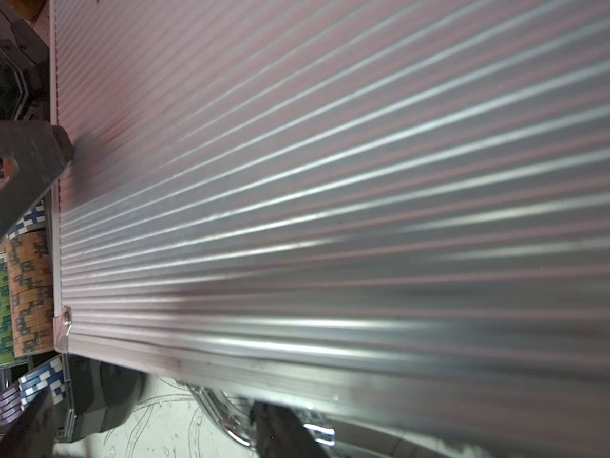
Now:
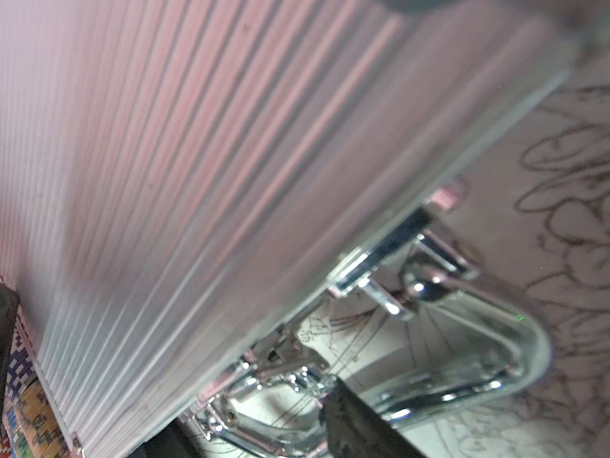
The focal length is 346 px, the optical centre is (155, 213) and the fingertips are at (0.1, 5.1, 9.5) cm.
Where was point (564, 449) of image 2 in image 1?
out of view
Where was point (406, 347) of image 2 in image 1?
[395, 438]
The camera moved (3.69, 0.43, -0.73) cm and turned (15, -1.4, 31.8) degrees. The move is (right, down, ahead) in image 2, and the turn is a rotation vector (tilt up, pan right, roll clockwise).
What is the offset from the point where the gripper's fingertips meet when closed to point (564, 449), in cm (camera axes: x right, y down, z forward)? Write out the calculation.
Match in image 1: out of view, so can't triangulate
Depth by eye: about 8.0 cm
Right of the camera: about 9.4 cm
Down from the camera: about 5.1 cm
From the fingertips = (right, down, depth) - fingertips = (9.4, 5.1, 8.0) - (0.1, 5.1, 9.5) = (9.3, 0.0, -1.5) cm
Between the fingers? no
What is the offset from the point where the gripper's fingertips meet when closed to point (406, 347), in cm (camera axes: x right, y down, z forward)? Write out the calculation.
Match in image 1: (395, 438)
Lens distortion: small
With the camera's turn undone = (395, 438) rotated by (-15, 1.4, -31.8) degrees = (577, 382)
Parallax in x = 577 - 406 = 171 px
Pixels from centre = 577 - 155 = 422 px
Depth = (focal length * move right - pixels from centre * move ahead) / parallax = (346 * 3.69 - 422 * (-0.73)) / 171 = (1276.74 - (-308.06)) / 171 = 1584.8 / 171 = 9.3 cm
Right of the camera: about 6.8 cm
Down from the camera: about 3.4 cm
From the fingertips = (right, down, depth) - fingertips = (6.8, 3.4, 9.3) - (0.1, 5.1, 9.5) = (6.7, -1.7, -0.2) cm
Between the fingers? no
